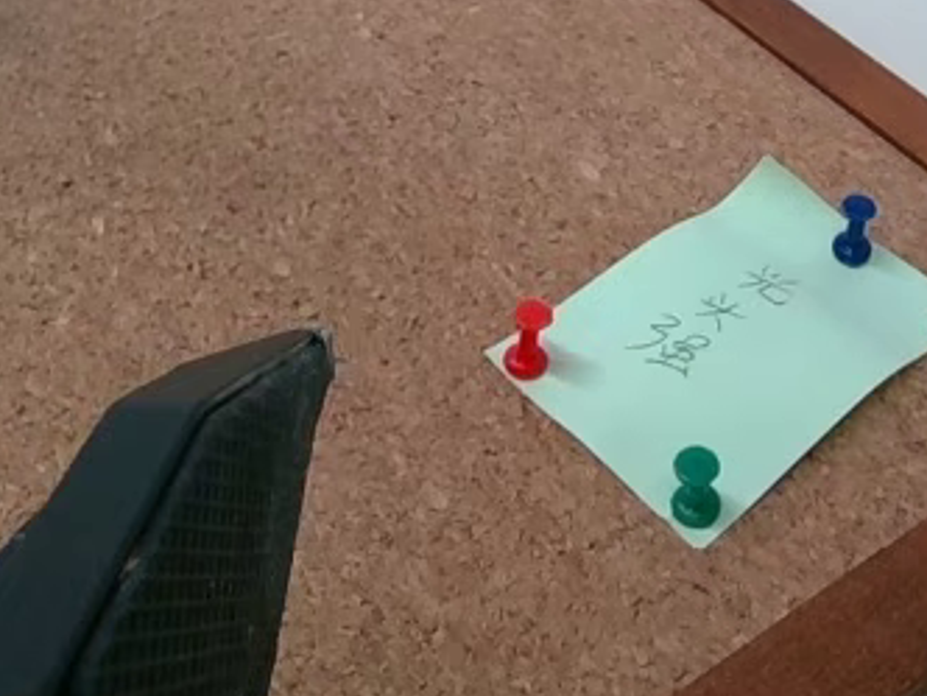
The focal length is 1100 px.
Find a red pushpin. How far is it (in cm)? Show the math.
Location: (529, 336)
Endpoints: (524, 382), (532, 298)
Apparent size = sqrt((532 - 524)**2 + (382 - 298)**2) = 84 px
Real size ~ 1.5 cm
Distance = focal length * real size / apparent size = 1100 * 1.5 / 84 = 19.6 cm
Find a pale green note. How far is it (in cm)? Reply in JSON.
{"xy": [730, 336], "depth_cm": 19.1}
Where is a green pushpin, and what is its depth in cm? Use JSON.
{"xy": [696, 493], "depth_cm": 16.8}
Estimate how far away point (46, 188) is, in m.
0.204
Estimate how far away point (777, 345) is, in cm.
19.1
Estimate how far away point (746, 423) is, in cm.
17.9
